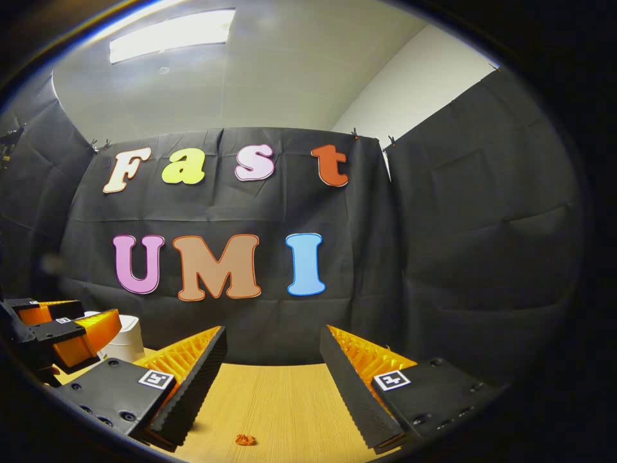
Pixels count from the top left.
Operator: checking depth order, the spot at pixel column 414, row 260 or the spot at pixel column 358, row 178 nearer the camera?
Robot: Pretty sure it's the spot at pixel column 414, row 260.
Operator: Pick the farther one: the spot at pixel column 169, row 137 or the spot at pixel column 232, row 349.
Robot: The spot at pixel column 169, row 137 is the farther one.
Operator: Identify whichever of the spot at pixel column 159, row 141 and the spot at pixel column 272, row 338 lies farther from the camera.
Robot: the spot at pixel column 159, row 141
